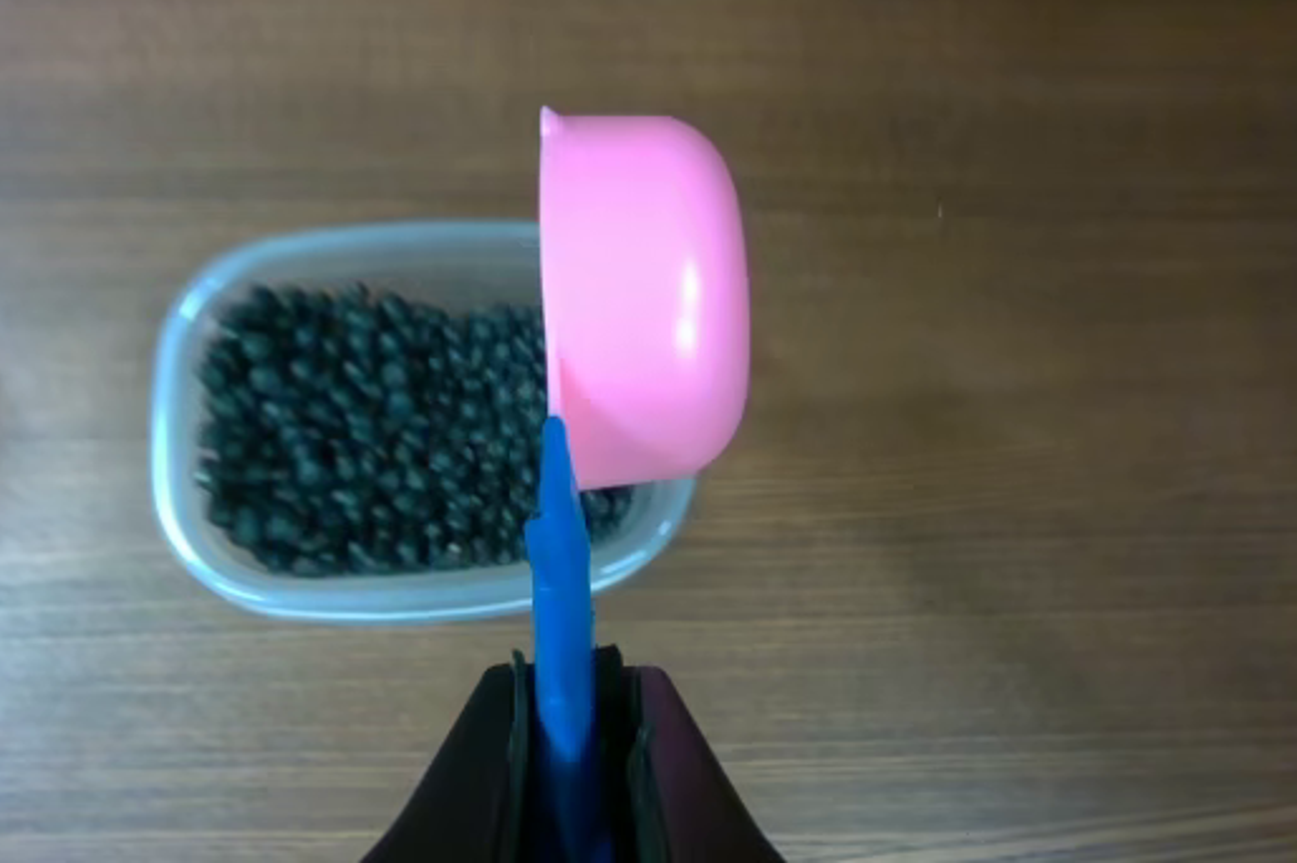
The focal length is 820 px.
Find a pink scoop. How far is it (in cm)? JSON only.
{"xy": [644, 266], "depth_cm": 12.7}
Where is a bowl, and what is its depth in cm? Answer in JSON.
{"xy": [457, 266], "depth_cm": 26.7}
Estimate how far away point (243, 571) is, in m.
0.233
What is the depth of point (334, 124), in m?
0.346
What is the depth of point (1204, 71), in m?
0.398
